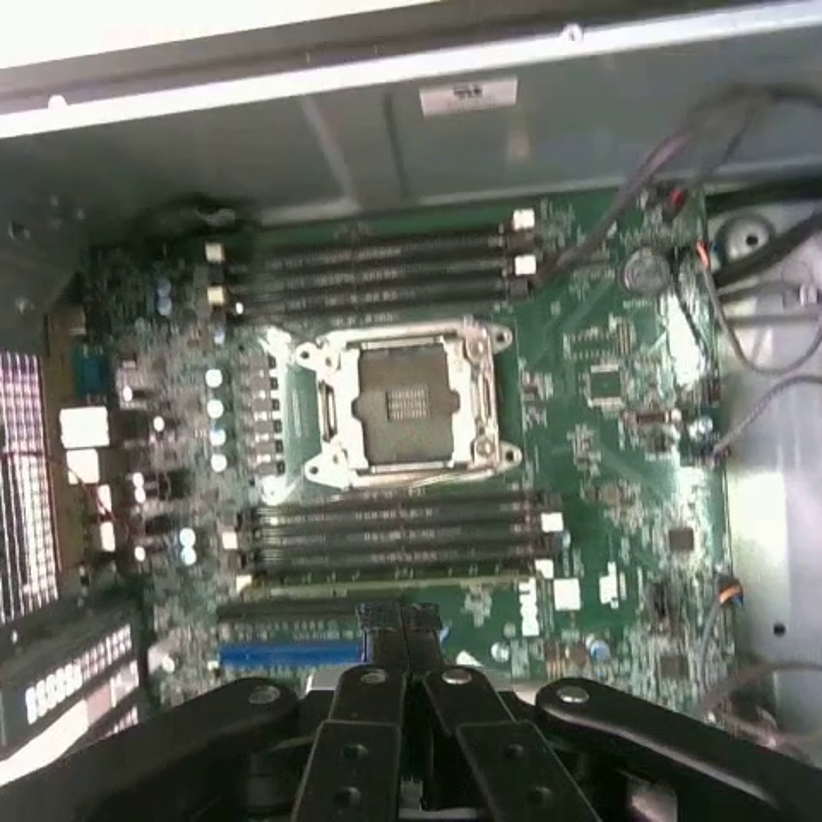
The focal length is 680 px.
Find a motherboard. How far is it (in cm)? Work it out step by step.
Location: (362, 410)
Opposite edges: (115, 477), (710, 446)
Span in pixels = sqrt((710 - 115)**2 + (477 - 446)**2) = 596 px
True span ~ 28.6 cm
Distance from the camera = focal length * true span / span in pixels = 680 * 28.6 / 596 = 32.6 cm
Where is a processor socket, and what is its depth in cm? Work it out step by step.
Location: (408, 398)
Opposite edges: (319, 412), (495, 397)
Span in pixels = sqrt((495 - 319)**2 + (412 - 397)**2) = 177 px
True span ~ 8.4 cm
Distance from the camera = focal length * true span / span in pixels = 680 * 8.4 / 177 = 32.3 cm
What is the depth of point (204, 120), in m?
0.214
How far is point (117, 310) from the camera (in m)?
0.343
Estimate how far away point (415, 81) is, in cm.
18.3
